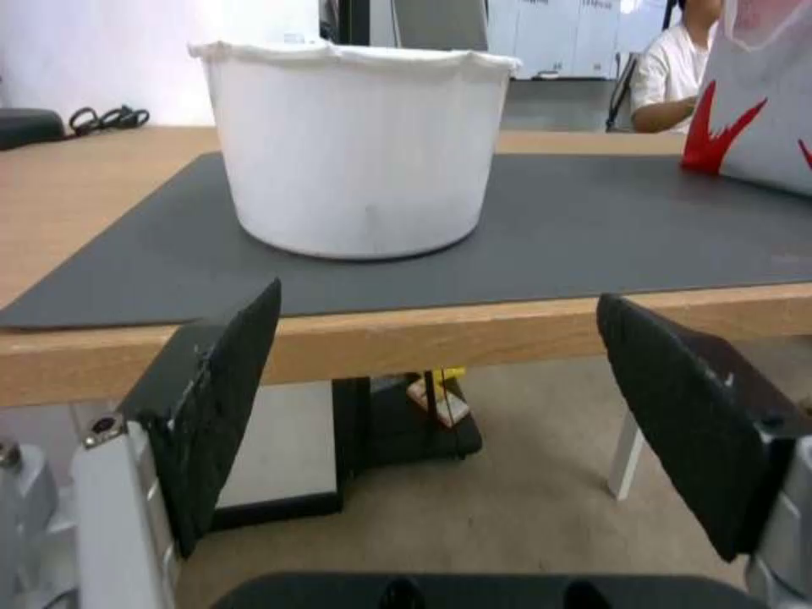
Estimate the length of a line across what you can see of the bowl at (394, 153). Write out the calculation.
Actual size ~ 18.6 cm
Edge pixels: (220, 143), (491, 159)
Size in pixels = sqrt((491 - 220)**2 + (159 - 143)**2) = 271 px
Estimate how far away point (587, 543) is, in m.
1.07
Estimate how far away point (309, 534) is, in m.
1.07
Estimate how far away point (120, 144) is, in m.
0.59
